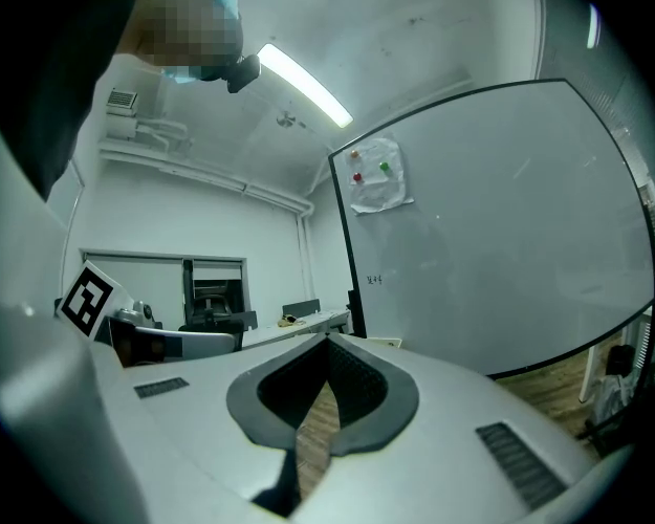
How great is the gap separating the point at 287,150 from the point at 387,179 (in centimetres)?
262.7

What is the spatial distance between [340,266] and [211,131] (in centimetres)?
295.2

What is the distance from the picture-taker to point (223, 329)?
1.049m

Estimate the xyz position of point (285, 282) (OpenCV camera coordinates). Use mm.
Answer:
(-703, 344, 2599)

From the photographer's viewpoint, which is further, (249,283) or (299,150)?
(299,150)

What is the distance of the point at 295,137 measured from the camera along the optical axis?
2114mm

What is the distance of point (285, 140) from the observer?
83.86 inches

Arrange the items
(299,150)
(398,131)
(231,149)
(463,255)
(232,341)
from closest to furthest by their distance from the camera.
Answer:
(232,341) < (463,255) < (398,131) < (231,149) < (299,150)

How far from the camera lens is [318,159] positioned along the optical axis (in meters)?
2.663

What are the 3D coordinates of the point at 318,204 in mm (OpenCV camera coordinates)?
(-193, -1167, 3121)

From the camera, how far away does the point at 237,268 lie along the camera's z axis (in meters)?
2.182

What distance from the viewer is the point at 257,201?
2.491 meters

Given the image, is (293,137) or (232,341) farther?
(293,137)

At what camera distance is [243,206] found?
2292 mm

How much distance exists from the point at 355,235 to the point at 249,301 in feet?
6.821

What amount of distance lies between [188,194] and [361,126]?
2.777 metres

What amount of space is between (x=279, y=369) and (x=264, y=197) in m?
2.739

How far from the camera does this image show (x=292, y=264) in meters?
2.790

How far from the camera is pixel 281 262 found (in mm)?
2629

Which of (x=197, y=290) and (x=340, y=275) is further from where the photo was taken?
(x=340, y=275)

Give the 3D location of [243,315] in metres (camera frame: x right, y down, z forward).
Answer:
(-1.084, 0.700, 1.859)

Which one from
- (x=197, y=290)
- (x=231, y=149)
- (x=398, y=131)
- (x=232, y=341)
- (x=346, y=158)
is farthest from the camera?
(x=231, y=149)

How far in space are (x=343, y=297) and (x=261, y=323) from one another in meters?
1.390
